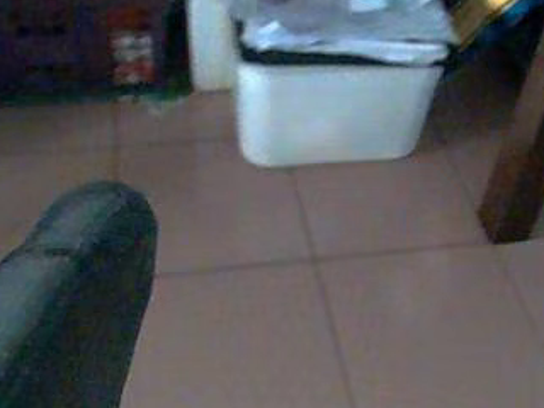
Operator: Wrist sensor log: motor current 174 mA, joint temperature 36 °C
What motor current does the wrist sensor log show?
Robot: The motor current is 174 mA.
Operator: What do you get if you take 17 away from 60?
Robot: 43
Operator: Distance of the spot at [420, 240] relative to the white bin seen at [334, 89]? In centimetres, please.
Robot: 24.6 centimetres.
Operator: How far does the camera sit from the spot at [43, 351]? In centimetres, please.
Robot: 6.6 centimetres.
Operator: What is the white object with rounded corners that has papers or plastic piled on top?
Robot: A white bin
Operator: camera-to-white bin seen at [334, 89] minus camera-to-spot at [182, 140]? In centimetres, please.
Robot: -14.3 centimetres.
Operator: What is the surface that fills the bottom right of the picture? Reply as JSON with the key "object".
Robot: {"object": "tiled floor"}
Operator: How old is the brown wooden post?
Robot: Can't tell from the photo
